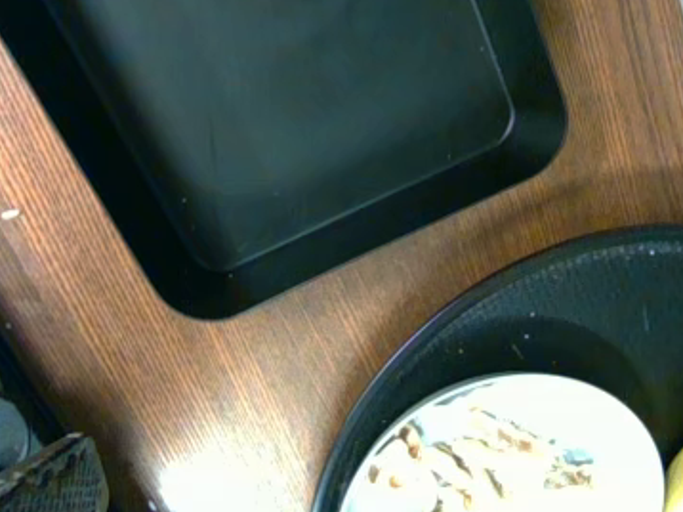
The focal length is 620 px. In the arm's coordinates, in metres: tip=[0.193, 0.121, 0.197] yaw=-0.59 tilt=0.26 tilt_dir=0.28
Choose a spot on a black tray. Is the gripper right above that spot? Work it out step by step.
Black tray: at (281, 54)
Where the gripper would land: (330, 206)
Offset right in the image ≈ -0.021 m
Offset up in the image ≈ 0.069 m
Image right, in the arm's axes = (cos(yaw), sin(yaw)) = (cos(-0.59), sin(-0.59)) = (0.831, -0.556)
Image up, in the arm's axes = (-sin(yaw), cos(yaw)) = (0.556, 0.831)
Move = offset right × image right + offset up × image up = -0.021 × (0.831, -0.556) + 0.069 × (0.556, 0.831) = (0.021, 0.069) m
Goal = tip + move = (0.193, 0.121) + (0.021, 0.069) = (0.214, 0.190) m
Distance to move = √(0.021² + 0.069²) = 0.072 m
Lined up (within 0.02 m)? 0.072 ≥ 0.02, so no
